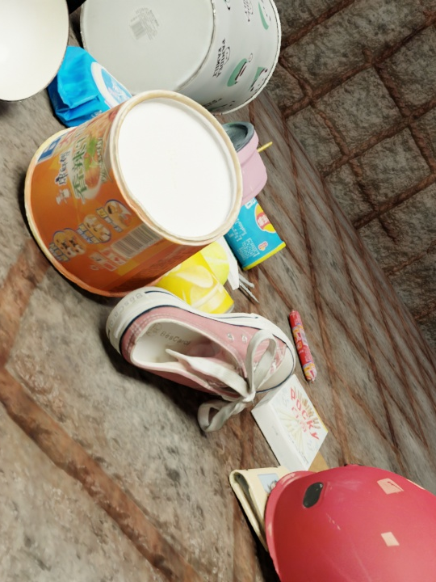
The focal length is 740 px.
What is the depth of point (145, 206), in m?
0.527
